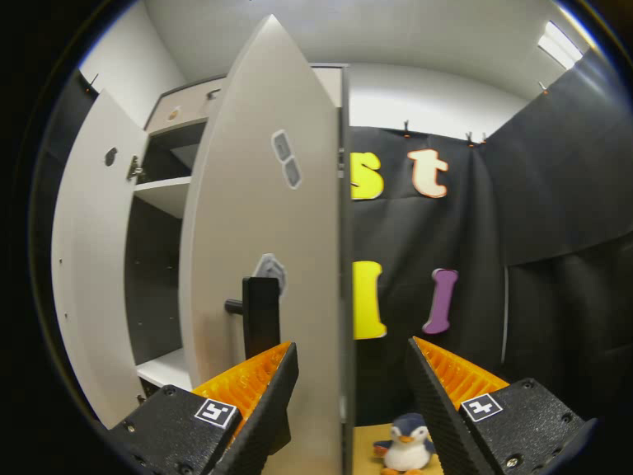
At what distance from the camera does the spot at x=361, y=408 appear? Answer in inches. 30.0 in
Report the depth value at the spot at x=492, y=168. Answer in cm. 94.4 cm
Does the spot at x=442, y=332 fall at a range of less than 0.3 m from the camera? No
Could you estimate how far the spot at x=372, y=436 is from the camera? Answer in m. 0.518 m
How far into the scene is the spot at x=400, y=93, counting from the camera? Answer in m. 1.125 m
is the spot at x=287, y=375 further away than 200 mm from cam No
